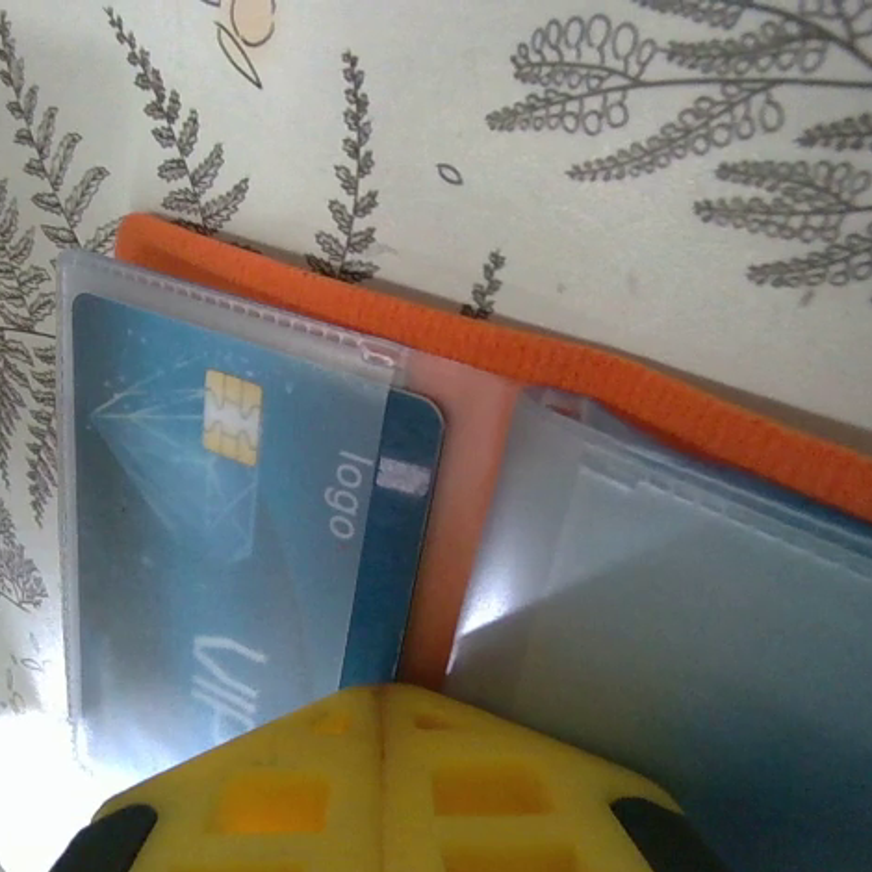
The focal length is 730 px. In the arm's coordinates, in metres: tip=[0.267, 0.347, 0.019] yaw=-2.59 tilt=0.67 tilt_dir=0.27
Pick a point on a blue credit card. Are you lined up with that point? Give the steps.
Blue credit card: at (229, 464)
Going straight down, the gripper lands at: (413, 694)
Offset right in the image ≈ -0.017 m
Offset up in the image ≈ 0.033 m
Image right, in the arm's axes = (cos(yaw), sin(yaw)) = (cos(-2.59), sin(-2.59)) = (-0.852, -0.524)
Image up, in the arm's axes = (-sin(yaw), cos(yaw)) = (0.524, -0.852)
Move = offset right * image right + offset up * image up = -0.017 * (-0.852, -0.524) + 0.033 * (0.524, -0.852) = (0.032, -0.019) m
New position = tip + move = (0.267, 0.347) + (0.032, -0.019) = (0.299, 0.328) m
Distance to move = sqrt(0.032^2 + (-0.019)^2) = 0.037 m
Lined up (within 0.02 m)? 0.037 >= 0.02, so no
